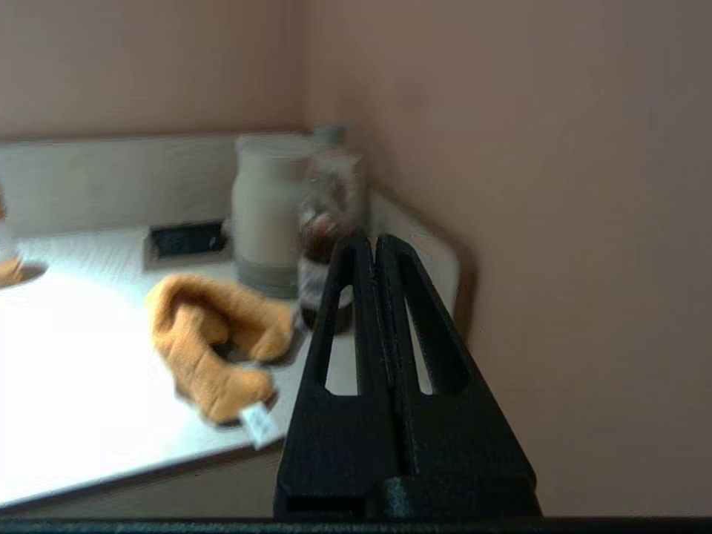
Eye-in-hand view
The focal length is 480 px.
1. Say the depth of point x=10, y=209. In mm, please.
725 mm
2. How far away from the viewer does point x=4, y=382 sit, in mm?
456 mm
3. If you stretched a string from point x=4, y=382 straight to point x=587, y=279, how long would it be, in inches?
20.8 in
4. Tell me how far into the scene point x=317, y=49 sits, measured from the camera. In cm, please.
72.8 cm
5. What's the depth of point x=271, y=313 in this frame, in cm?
48.7 cm
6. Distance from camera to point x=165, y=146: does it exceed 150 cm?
nope
